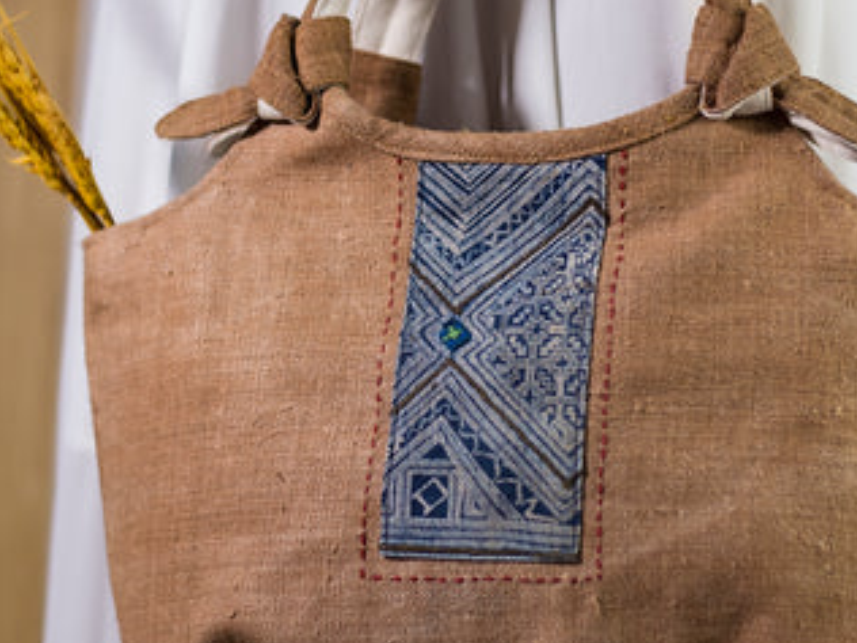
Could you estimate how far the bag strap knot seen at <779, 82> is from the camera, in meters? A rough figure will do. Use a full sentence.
The bag strap knot seen at <779, 82> appears at a camera distance of 1.04 meters.
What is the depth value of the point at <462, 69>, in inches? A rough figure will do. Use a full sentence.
Measured from the camera, the point at <462, 69> is 48 inches away.
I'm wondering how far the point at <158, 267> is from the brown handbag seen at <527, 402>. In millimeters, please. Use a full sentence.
The direct distance between the brown handbag seen at <527, 402> and the point at <158, 267> works out to 197 millimeters.
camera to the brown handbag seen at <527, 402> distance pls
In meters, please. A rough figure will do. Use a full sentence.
Along the camera's viewing axis, the brown handbag seen at <527, 402> is 1.03 meters out.
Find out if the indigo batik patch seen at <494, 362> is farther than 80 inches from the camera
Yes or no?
No.
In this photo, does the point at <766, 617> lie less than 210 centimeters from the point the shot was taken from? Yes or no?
Yes.
